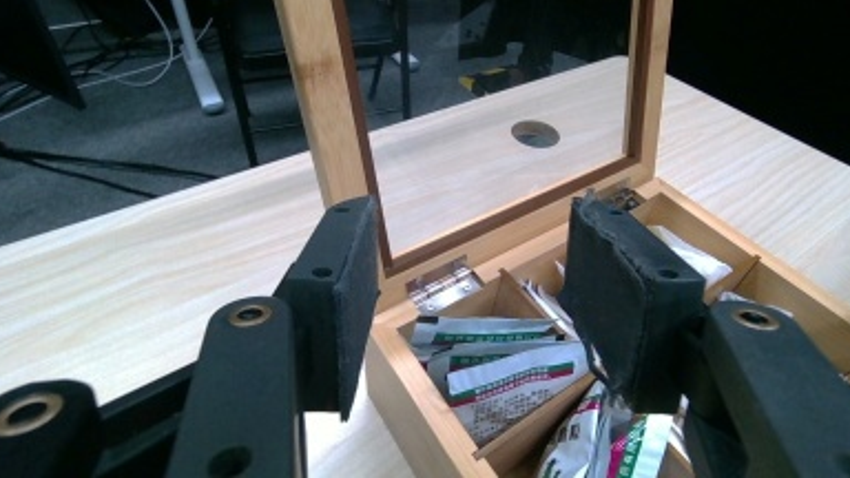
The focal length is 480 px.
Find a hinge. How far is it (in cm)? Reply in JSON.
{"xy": [448, 284], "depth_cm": 25.3}
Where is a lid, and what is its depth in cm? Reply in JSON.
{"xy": [474, 189], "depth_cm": 25.9}
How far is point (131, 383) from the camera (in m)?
0.279
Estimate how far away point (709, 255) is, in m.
0.304
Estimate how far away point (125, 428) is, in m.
0.061
